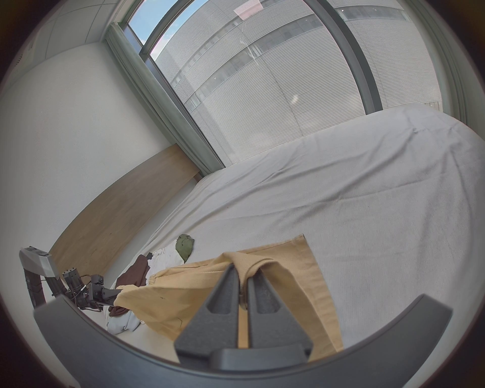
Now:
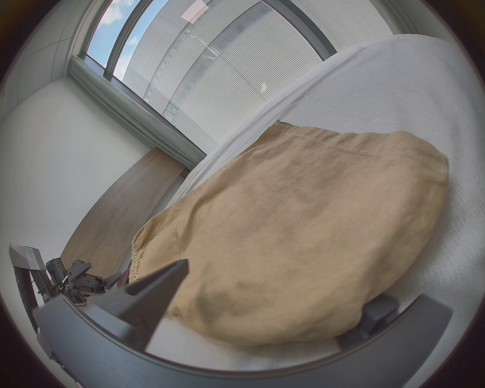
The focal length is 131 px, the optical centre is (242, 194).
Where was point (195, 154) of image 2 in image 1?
[211, 161]
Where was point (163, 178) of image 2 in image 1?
[176, 178]
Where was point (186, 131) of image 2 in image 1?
[210, 136]
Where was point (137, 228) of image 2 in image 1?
[141, 224]
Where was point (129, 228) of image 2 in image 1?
[133, 223]
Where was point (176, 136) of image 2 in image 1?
[199, 140]
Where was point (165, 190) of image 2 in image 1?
[175, 191]
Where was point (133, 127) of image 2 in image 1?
[158, 118]
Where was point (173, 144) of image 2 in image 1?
[194, 147]
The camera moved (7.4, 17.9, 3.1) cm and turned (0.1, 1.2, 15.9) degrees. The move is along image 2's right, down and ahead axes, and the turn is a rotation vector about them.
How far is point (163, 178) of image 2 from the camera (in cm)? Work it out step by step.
Same point in image 1: (176, 178)
Lens distortion: too large to triangulate
Estimated depth ≈ 109.5 cm
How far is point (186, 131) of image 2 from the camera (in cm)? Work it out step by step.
Same point in image 1: (210, 136)
Lens distortion: too large to triangulate
Estimated depth ≈ 119.3 cm
